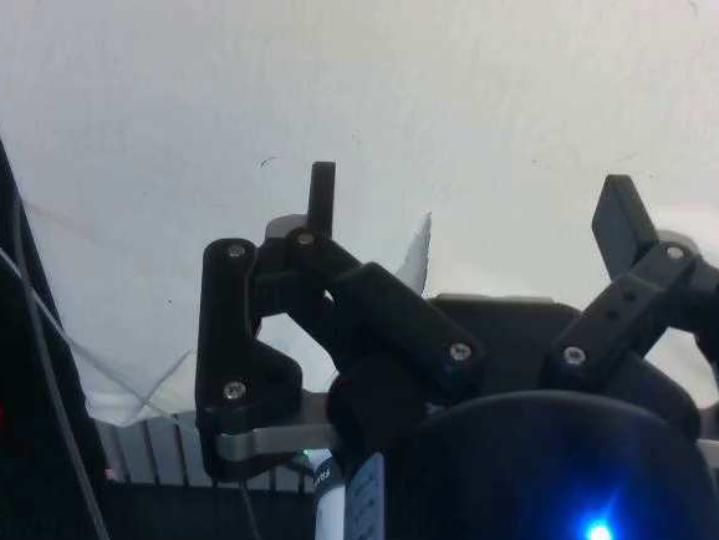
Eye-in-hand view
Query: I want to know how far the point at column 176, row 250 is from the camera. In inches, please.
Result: Maybe 28.9 in.
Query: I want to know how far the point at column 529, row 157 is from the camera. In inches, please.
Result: Maybe 25.2 in.
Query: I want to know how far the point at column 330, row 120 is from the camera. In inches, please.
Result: Maybe 24.6 in.
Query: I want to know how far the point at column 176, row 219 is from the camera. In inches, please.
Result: Maybe 27.8 in.
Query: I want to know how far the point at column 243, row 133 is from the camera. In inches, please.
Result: Maybe 25.2 in.
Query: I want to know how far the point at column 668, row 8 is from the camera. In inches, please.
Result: Maybe 21.7 in.
